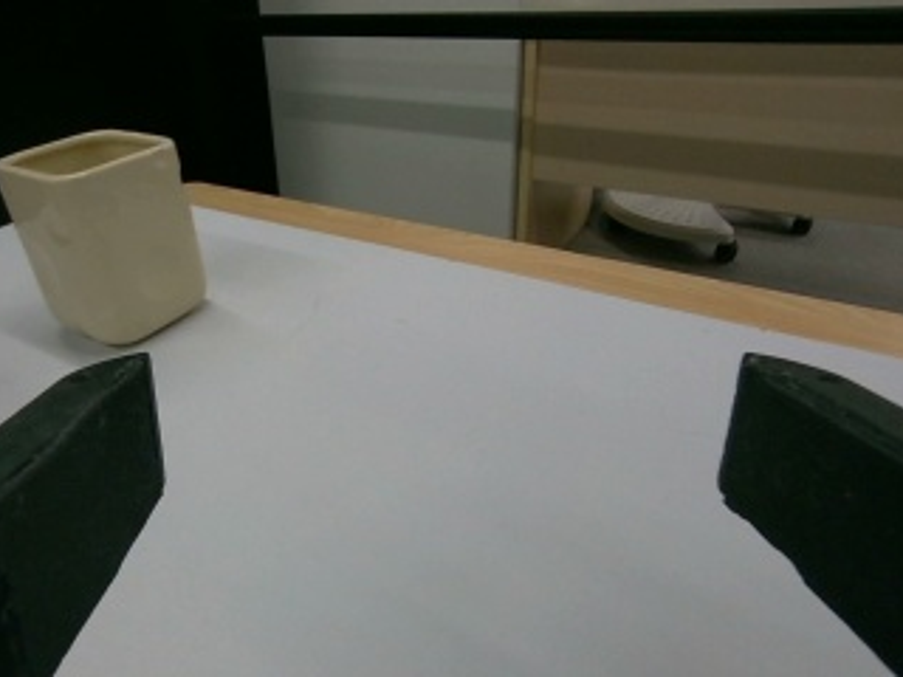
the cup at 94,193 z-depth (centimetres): 31.5
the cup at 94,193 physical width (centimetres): 9.4
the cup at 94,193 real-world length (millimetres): 132
